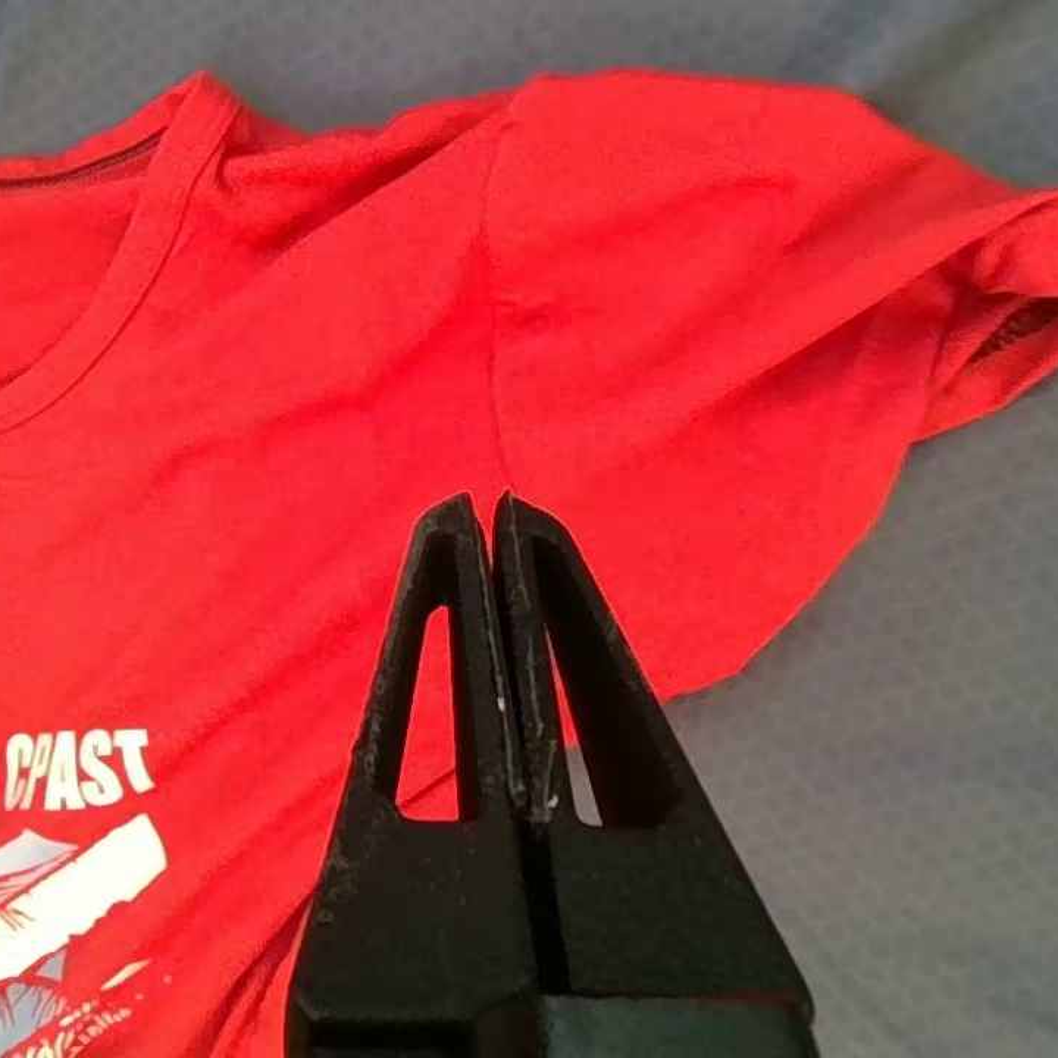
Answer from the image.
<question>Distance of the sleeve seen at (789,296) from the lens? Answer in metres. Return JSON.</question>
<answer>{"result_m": 0.249}</answer>
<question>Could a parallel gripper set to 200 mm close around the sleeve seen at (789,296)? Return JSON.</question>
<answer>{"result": true}</answer>
